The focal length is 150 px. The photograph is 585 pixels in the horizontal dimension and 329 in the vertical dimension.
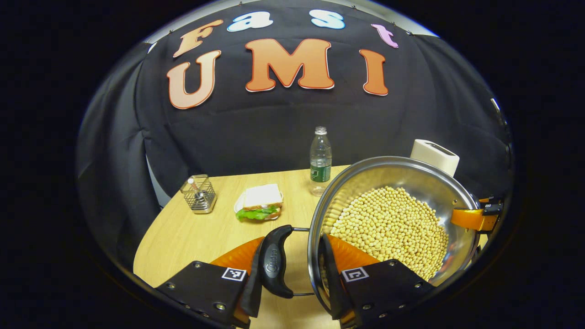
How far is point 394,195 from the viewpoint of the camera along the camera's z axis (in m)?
0.184

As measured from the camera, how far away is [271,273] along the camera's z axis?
0.247 ft

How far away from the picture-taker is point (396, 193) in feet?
0.611

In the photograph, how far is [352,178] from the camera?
0.175m

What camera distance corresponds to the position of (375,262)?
0.226 feet

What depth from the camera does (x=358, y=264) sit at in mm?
72

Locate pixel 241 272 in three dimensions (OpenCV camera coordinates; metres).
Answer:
(-0.031, 0.074, 0.063)

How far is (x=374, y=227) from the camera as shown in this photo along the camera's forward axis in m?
0.150

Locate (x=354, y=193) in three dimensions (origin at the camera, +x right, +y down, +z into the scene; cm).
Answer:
(8.8, 4.3, 18.7)

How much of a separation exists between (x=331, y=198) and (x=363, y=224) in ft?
0.214

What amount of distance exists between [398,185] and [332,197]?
14.3 cm

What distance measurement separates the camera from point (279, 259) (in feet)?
0.294

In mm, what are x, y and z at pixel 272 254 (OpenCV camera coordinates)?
(-15, 77, 93)

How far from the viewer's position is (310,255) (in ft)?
0.323
